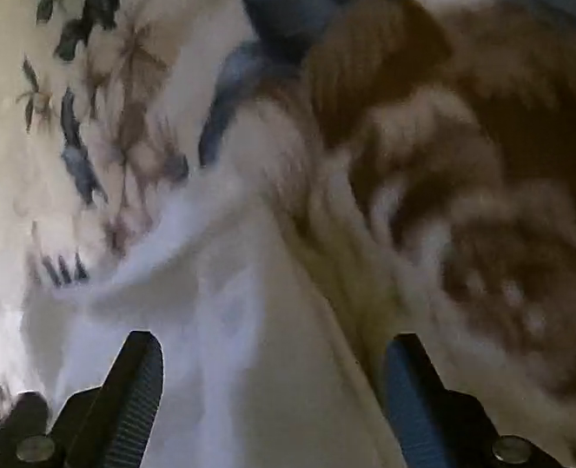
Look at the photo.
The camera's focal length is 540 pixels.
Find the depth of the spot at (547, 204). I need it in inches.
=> Its depth is about 4 in.
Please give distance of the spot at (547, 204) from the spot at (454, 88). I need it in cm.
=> The distance is about 4 cm.
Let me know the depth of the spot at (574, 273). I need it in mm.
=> It's 110 mm away.
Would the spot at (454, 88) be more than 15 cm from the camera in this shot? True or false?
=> False.
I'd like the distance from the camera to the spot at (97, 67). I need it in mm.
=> It's about 219 mm away.
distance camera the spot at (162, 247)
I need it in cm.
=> 21 cm.
